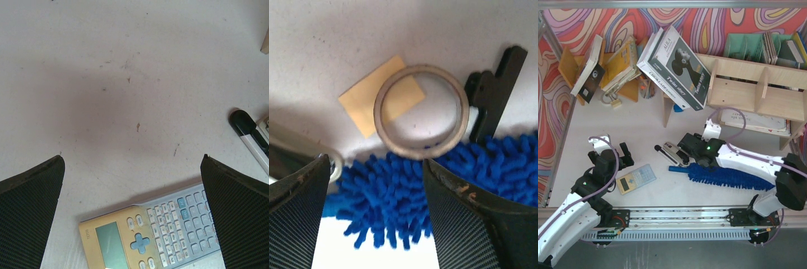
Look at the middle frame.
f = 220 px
Robot, how far forward along the gripper's pointing direction is the yellow note at (369, 106) from your fingertips?
Answer:
8.8 cm
What lateral correction lines the TCP up with the yellow note at (369, 106)?
Answer:
left 0.9 cm
